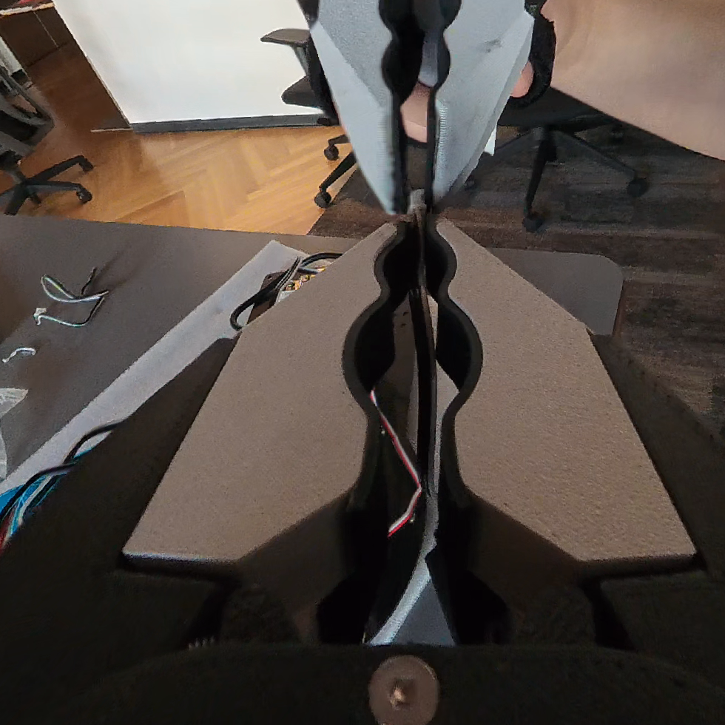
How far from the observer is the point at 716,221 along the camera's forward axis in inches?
69.31

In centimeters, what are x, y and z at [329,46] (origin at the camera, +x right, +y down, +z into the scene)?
(-0.9, -8.9, 15.6)

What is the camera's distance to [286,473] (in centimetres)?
7.8

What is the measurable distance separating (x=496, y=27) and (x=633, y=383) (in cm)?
11.1

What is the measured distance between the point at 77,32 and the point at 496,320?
3.954 metres

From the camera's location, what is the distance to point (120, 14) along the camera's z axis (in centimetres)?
296.9

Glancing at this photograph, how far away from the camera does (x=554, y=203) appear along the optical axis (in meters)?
2.061

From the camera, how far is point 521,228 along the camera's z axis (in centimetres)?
202.8

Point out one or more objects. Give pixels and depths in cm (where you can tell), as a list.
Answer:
- small white connector (418,201)
- dark table (173,261): 55.2 cm

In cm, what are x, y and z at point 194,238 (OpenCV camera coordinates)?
(-15.5, -12.3, 56.7)

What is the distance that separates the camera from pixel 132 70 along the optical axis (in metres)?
3.270

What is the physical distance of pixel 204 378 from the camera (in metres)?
0.093

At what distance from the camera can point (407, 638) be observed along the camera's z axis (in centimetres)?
28.6
